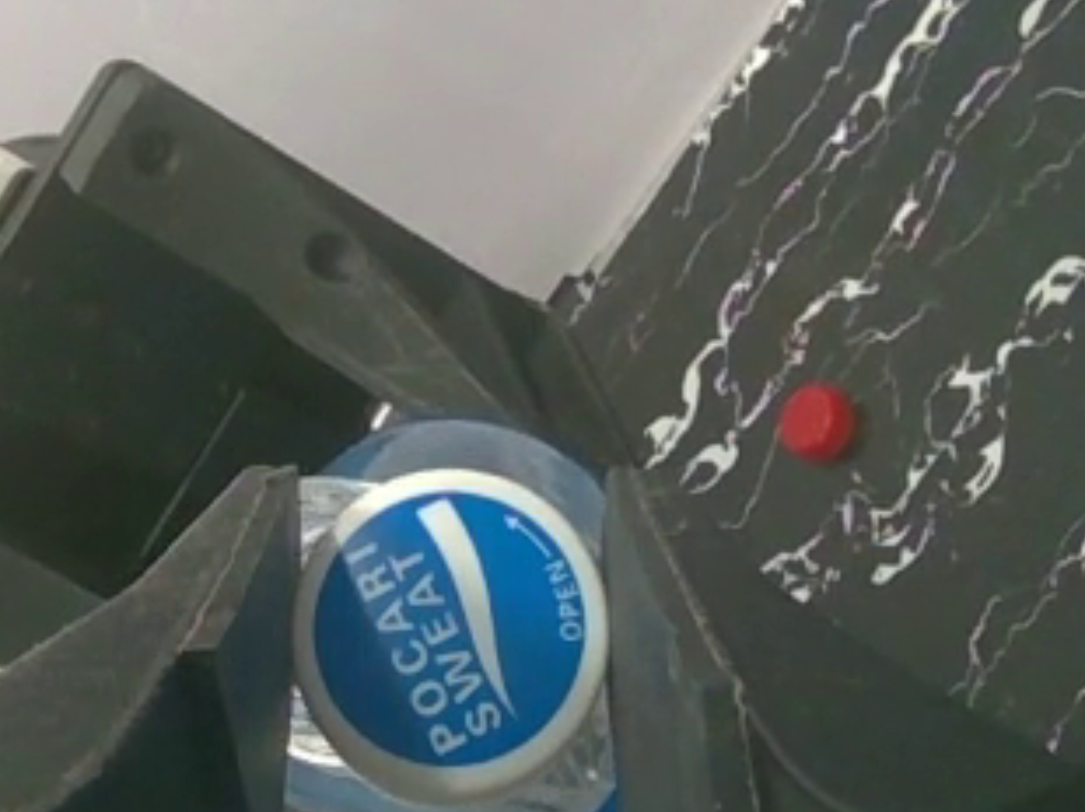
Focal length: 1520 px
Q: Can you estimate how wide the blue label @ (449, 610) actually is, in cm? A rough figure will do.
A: roughly 2 centimetres
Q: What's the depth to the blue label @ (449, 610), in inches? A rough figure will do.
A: Roughly 5 inches from the viewpoint.
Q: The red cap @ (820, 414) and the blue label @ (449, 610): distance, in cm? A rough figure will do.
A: Somewhere around 53 centimetres.
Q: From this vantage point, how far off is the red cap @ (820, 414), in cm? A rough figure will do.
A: Roughly 64 centimetres from the viewpoint.
